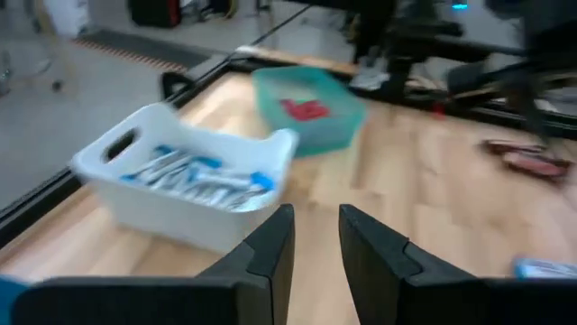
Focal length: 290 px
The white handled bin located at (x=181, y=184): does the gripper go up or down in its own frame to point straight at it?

Down

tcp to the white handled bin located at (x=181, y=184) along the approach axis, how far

21.5 centimeters

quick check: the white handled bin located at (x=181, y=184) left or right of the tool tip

Left

